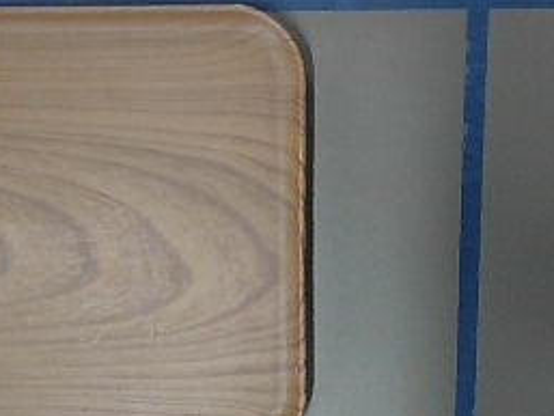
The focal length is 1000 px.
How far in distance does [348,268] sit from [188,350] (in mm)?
91

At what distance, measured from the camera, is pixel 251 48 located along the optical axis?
0.486m

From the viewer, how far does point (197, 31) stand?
1.600 ft

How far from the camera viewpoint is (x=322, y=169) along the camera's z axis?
0.493 m

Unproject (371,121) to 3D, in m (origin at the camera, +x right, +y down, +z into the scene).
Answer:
(0.046, -0.041, 0.489)

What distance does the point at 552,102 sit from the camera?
48.3cm

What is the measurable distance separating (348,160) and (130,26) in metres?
0.122

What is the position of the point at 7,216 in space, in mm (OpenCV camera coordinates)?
(-134, 5, 503)

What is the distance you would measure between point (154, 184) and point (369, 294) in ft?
0.394

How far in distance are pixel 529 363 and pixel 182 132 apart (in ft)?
0.682

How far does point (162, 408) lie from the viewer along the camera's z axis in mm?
510

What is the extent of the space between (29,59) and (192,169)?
9.4 cm

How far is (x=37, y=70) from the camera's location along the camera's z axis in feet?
1.622

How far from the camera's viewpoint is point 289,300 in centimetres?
49.9

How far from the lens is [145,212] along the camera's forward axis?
0.499 m

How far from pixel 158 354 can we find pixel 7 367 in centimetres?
7.9

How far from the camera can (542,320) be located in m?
0.495

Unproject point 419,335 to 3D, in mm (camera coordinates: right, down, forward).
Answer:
(72, 64, 499)
